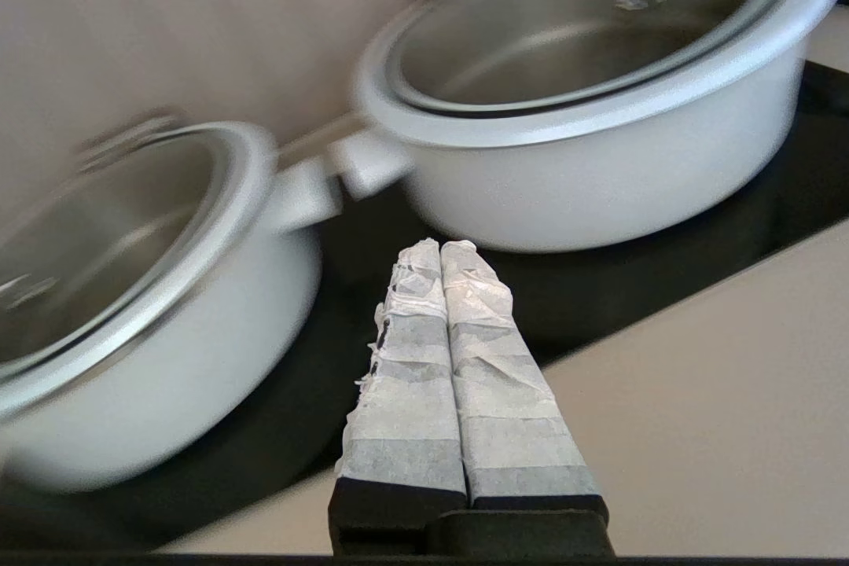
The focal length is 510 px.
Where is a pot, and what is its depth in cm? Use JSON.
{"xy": [600, 184], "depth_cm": 32.3}
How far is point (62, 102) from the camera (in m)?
0.52
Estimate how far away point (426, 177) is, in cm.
36.5
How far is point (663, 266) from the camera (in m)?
0.35
